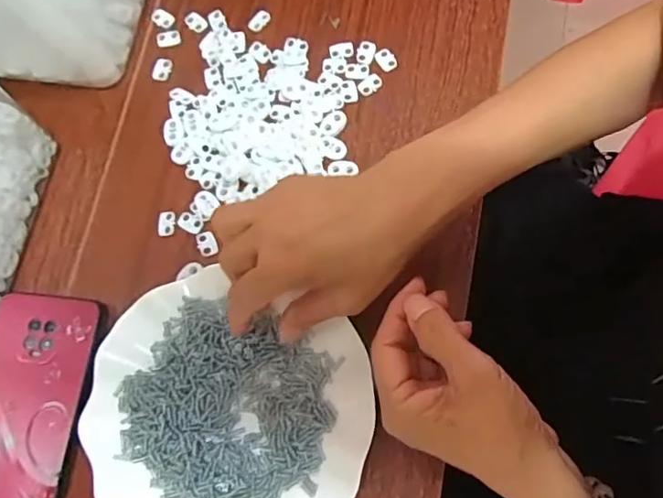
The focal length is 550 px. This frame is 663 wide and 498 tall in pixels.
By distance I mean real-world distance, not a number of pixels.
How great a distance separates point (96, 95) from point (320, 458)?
33.4cm

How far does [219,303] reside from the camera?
1.271ft

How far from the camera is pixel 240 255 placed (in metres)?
0.33

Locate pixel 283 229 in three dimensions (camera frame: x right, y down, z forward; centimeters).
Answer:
(-2.4, -1.0, 30.3)

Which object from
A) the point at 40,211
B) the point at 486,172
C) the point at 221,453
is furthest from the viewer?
the point at 40,211

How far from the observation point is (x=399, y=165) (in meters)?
0.32

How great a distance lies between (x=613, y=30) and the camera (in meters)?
0.34

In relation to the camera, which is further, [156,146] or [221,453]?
[156,146]

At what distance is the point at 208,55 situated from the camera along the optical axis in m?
0.47

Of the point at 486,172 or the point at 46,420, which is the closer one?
the point at 486,172

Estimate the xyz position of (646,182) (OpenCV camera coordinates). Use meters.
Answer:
(0.282, -0.060, 0.461)

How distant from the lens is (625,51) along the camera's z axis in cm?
33.3

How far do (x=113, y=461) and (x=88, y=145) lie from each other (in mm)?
243

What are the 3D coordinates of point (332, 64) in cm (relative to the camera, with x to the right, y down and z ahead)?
(0.3, -14.3, 44.6)

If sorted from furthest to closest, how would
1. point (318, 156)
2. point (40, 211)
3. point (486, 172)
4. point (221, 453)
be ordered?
point (40, 211) > point (318, 156) > point (221, 453) > point (486, 172)

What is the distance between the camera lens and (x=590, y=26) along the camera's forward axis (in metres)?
1.00

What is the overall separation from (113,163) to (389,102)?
219mm

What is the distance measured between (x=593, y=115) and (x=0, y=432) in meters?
0.45

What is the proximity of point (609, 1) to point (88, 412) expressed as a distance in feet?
3.54

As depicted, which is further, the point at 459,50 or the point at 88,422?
the point at 459,50

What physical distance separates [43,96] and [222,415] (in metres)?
0.30

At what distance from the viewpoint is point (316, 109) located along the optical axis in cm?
42.8

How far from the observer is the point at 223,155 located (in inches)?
17.03
